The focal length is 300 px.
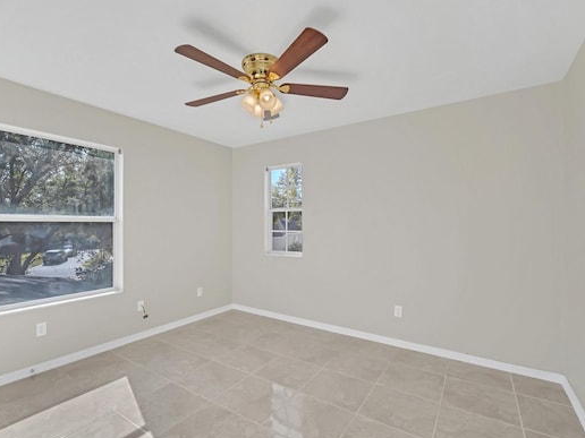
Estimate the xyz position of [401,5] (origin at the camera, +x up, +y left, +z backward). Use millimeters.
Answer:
(1202, -608, -1741)

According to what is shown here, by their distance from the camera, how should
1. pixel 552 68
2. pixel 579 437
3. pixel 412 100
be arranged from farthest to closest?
pixel 412 100, pixel 552 68, pixel 579 437

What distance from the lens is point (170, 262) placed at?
376cm

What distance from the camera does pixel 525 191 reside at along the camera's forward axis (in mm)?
2763

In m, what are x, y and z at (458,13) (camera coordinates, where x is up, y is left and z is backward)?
(1.19, -0.95, -1.81)

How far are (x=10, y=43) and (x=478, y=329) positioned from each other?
4.40 metres

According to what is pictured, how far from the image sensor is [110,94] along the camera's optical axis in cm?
274

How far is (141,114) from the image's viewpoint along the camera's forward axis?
3273 mm

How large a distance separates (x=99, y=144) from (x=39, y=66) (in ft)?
3.05

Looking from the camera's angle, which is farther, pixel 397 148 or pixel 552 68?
pixel 397 148

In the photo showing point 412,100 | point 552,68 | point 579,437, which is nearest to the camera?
point 579,437

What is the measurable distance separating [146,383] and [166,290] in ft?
4.56

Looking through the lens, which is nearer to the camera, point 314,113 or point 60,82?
point 60,82

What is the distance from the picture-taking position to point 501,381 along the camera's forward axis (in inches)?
103

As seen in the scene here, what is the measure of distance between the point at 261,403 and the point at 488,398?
5.65 feet

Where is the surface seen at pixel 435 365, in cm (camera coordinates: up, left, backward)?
(-138, -134, -290)

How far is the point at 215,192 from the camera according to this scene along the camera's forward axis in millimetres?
4447

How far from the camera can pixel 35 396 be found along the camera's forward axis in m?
2.18

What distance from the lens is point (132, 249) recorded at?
11.0 ft

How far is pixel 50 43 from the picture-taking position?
1963 millimetres

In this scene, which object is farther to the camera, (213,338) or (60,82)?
(213,338)

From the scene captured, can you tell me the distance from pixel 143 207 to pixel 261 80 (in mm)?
2195

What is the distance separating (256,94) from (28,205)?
2268 millimetres
